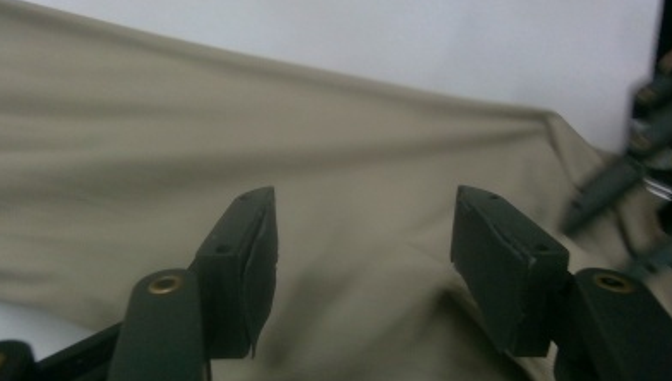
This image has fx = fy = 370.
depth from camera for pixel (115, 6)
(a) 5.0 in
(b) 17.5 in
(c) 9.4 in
(c)
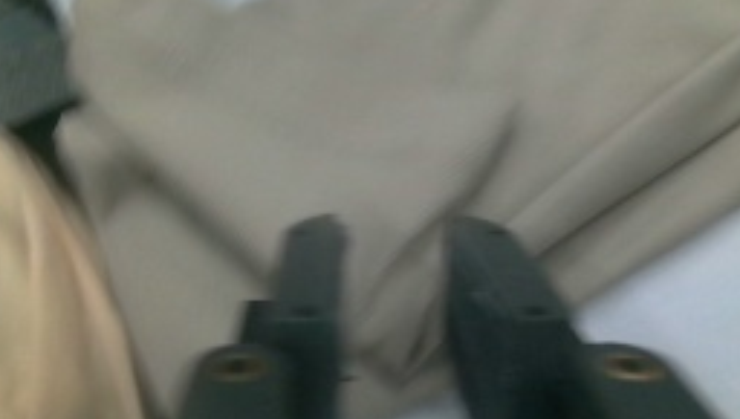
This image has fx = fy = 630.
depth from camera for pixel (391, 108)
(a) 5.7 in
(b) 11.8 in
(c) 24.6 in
(a)
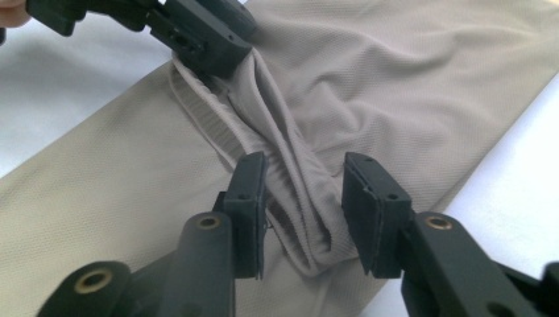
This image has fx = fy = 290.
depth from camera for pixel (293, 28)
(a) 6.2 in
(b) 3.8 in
(a)
